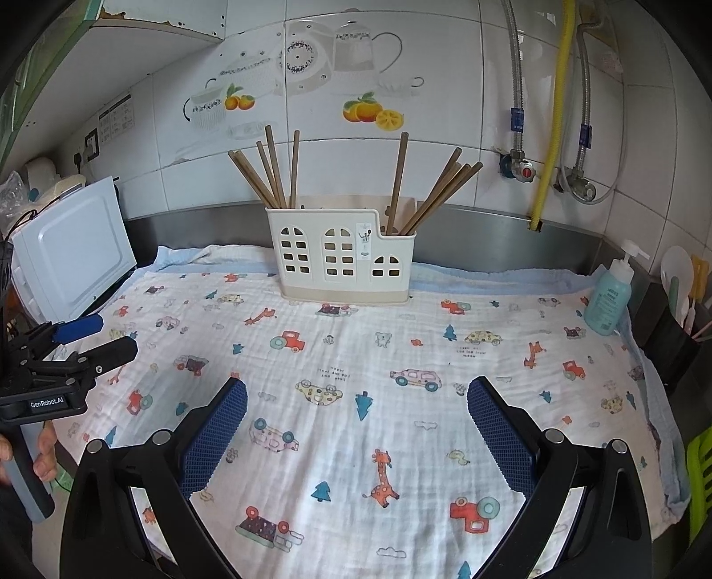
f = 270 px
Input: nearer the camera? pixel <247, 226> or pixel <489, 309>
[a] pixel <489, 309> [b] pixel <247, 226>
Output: a
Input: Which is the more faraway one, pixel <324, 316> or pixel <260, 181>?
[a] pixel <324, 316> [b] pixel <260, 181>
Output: a
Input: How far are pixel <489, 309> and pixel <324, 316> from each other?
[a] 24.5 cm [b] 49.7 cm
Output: a
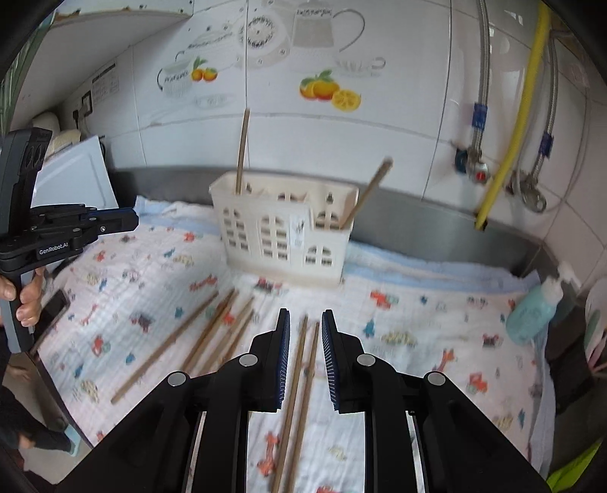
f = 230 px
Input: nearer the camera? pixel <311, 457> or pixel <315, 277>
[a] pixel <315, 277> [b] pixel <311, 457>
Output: b
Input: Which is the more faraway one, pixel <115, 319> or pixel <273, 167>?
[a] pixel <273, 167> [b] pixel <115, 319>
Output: a
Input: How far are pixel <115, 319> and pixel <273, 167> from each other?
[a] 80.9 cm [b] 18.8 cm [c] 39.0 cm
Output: c
